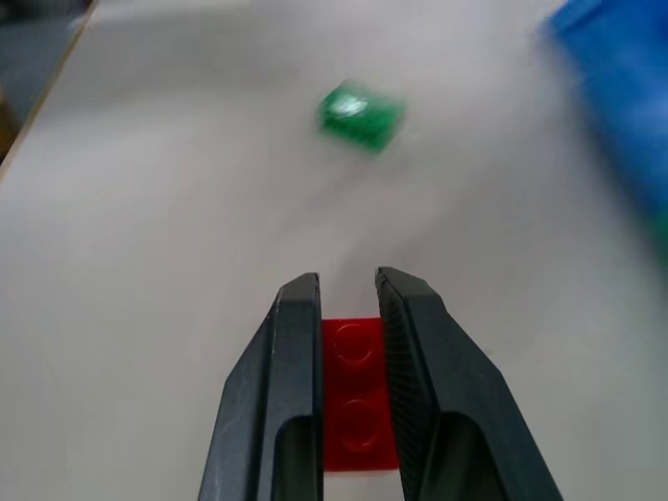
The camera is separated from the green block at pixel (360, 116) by 0.186 metres.
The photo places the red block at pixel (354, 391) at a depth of 0.085 metres.
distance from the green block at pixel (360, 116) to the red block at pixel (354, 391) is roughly 0.136 metres
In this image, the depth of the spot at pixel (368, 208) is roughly 0.163 metres.
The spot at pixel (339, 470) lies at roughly 0.082 metres from the camera.
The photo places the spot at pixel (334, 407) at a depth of 0.083 metres.
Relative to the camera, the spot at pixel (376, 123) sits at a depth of 0.185 metres.
